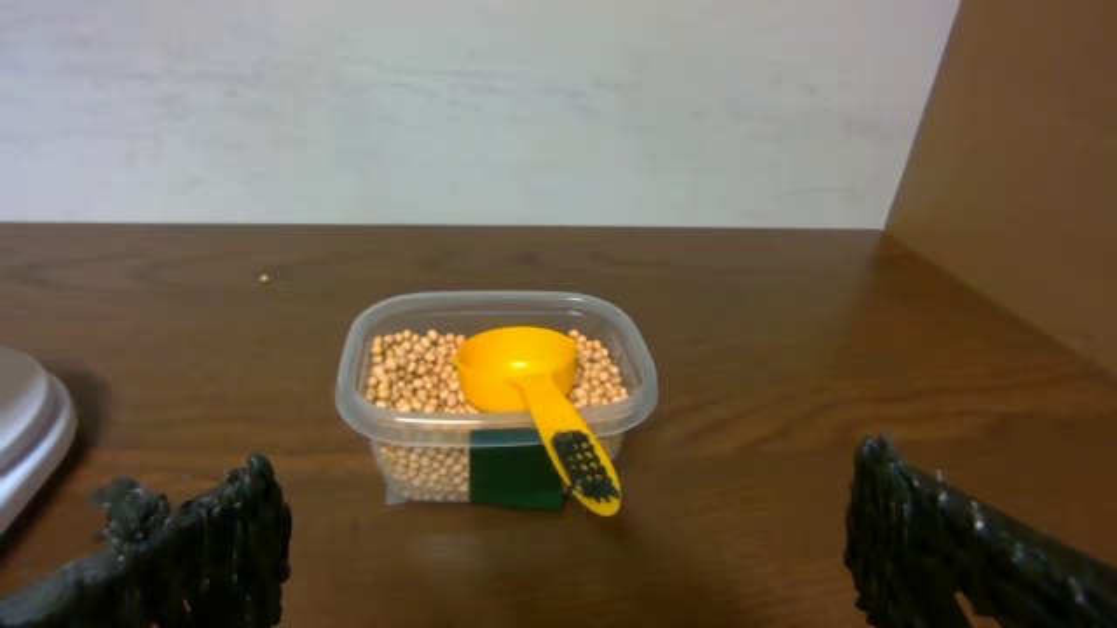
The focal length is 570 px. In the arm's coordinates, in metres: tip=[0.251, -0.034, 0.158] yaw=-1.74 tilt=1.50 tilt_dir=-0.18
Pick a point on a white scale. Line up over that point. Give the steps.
White scale: at (37, 407)
Spot straight below the gripper: below the image
Error right in the image ≈ -0.257 m
Error up in the image ≈ 0.161 m
Image right, in the arm's axes = (cos(yaw), sin(yaw)) = (cos(-1.74), sin(-1.74)) = (-0.168, -0.986)
Image up, in the arm's axes = (-sin(yaw), cos(yaw)) = (0.986, -0.168)
Move = error right · image right + error up · image up = -0.257 · (-0.168, -0.986) + 0.161 · (0.986, -0.168) = (0.202, 0.226) m
Target = tip + move = (0.251, -0.034) + (0.202, 0.226) = (0.453, 0.192) m
Distance to move = √(0.202² + 0.226²) = 0.303 m
Lined up before moving (within 0.02 m)? 0.303 ≥ 0.02, so no
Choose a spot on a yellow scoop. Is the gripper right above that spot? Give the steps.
Yellow scoop: at (513, 360)
Spot straight below the gripper: below the image
Error right in the image ≈ -0.015 m
Error up in the image ≈ 0.192 m
Image right, in the arm's axes = (cos(yaw), sin(yaw)) = (cos(-1.74), sin(-1.74)) = (-0.168, -0.986)
Image up, in the arm's axes = (-sin(yaw), cos(yaw)) = (0.986, -0.168)
Move = error right · image right + error up · image up = -0.015 · (-0.168, -0.986) + 0.192 · (0.986, -0.168) = (0.192, -0.017) m
Target = tip + move = (0.251, -0.034) + (0.192, -0.017) = (0.443, -0.051) m
Distance to move = √(0.192² + (-0.017)²) = 0.193 m
Lined up (within 0.02 m)? 0.193 ≥ 0.02, so no
